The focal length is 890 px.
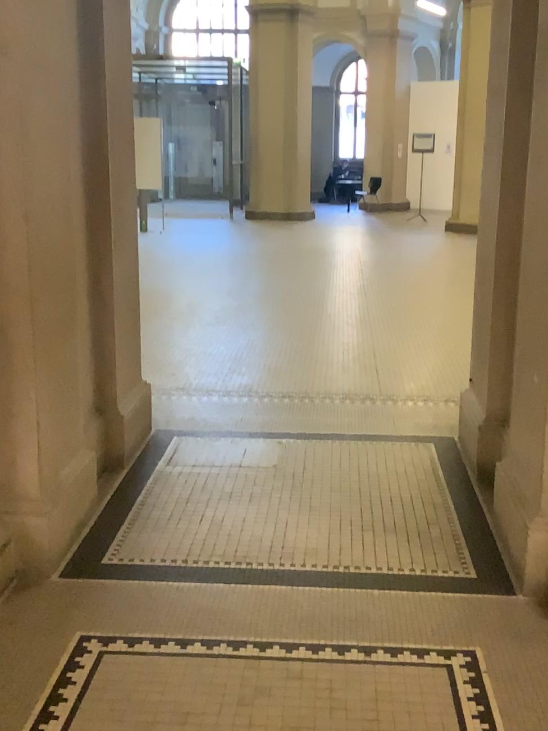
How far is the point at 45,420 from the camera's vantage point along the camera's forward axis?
3.35 m

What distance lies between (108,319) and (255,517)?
1.08 meters

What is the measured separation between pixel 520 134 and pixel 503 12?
532 millimetres

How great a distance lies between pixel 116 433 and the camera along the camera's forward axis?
13.5 feet

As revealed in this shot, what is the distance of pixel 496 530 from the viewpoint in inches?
141

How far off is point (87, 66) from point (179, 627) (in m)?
2.11

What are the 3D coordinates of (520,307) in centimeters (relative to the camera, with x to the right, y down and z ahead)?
(107, -25, 382)

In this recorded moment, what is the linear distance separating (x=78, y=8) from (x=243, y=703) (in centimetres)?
247

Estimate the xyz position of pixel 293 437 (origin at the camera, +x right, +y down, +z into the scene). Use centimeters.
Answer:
(10, 37, 461)

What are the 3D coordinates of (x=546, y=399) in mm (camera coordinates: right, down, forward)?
(920, 116, 2998)

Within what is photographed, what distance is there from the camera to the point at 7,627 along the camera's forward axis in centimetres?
288

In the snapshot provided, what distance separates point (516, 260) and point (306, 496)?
1391 mm

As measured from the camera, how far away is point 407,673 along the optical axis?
262 cm

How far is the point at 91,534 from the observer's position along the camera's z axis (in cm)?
353

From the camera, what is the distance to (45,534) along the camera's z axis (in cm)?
319

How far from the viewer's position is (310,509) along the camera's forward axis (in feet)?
12.5

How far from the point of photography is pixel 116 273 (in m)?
4.17

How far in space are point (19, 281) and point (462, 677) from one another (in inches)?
76.0
